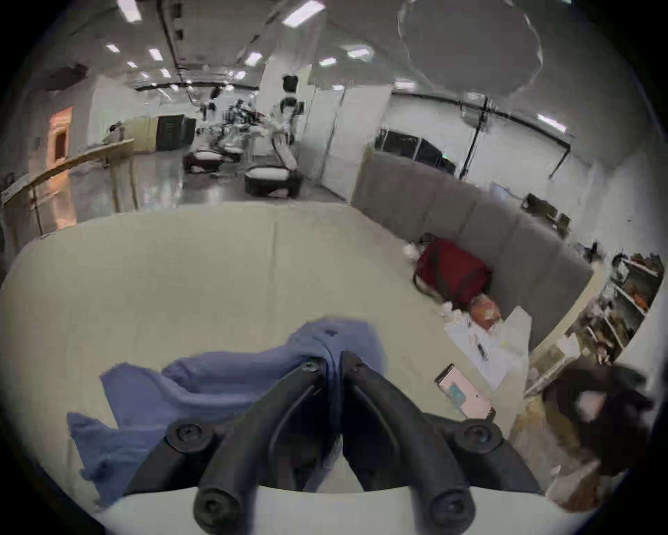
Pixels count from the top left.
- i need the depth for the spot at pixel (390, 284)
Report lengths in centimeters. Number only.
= 52.3
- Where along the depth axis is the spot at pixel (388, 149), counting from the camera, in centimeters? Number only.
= 363.2
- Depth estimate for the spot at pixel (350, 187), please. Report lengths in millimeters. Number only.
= 2565
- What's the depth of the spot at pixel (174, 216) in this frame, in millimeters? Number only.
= 538
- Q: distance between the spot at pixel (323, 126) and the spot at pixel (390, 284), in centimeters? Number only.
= 331.5
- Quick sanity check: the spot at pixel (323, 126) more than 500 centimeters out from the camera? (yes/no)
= no
